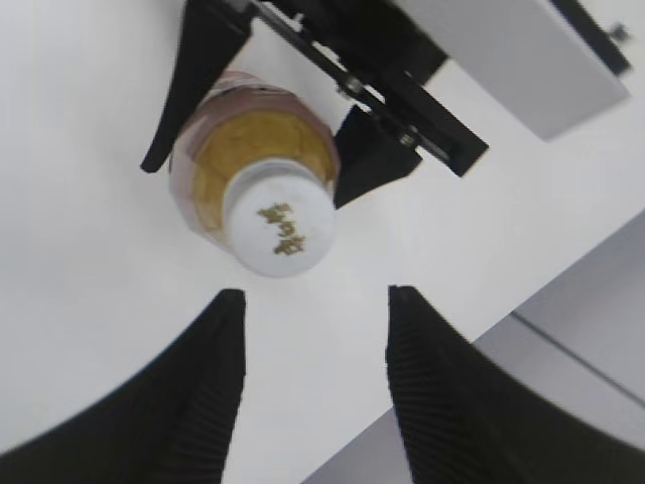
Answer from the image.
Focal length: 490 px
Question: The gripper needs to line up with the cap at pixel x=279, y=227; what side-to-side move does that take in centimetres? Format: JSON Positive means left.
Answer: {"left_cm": 1.1}

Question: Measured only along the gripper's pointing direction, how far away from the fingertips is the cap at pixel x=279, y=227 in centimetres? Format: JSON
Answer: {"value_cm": 3.3}

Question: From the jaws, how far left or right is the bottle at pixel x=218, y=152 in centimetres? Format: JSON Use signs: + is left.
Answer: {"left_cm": 3.6}

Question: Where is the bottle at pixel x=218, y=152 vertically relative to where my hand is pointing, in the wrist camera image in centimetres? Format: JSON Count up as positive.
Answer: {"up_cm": 2.2}

